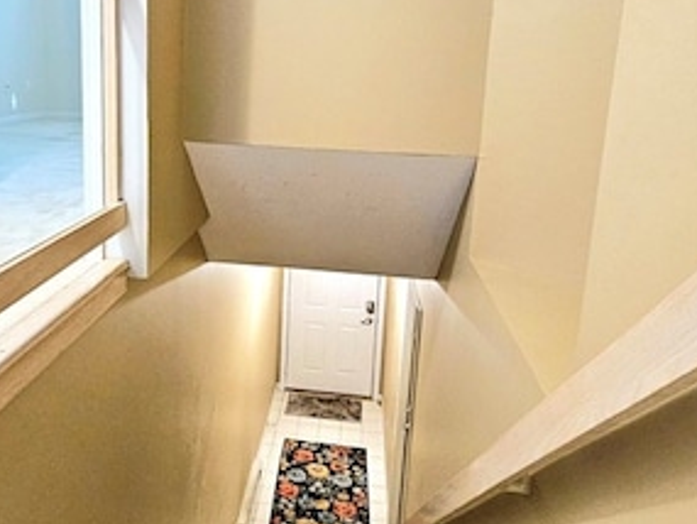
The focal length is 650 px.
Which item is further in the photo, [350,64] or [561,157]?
[350,64]

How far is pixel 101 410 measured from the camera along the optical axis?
5.59 feet

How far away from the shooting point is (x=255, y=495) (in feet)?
15.7

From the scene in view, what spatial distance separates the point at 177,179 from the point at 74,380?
0.82m

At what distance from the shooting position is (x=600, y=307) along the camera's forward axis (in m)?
1.19

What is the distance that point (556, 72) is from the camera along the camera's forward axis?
1.62m

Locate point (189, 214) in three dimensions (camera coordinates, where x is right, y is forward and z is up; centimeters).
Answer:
(-60, 231, 18)

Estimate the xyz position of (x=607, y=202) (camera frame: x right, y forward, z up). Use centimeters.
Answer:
(42, 116, 11)

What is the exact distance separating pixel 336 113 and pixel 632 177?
3.81 ft

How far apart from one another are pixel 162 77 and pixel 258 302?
2957 mm

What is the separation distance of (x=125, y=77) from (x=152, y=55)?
0.11 metres

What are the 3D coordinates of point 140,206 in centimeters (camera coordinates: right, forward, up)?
(-60, 175, 16)

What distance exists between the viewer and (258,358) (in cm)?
501

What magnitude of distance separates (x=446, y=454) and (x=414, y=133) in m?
1.29

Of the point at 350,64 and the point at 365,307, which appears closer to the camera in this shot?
the point at 350,64

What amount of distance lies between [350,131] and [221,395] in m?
1.98

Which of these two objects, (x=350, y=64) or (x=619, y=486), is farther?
(x=350, y=64)

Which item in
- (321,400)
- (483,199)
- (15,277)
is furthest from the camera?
(321,400)

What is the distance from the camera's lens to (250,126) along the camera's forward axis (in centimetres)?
209

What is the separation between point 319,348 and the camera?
633 centimetres

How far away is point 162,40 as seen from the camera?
176 cm

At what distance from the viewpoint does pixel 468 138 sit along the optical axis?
2116 millimetres

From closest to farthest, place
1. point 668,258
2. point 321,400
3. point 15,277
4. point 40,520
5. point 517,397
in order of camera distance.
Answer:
point 668,258, point 15,277, point 40,520, point 517,397, point 321,400
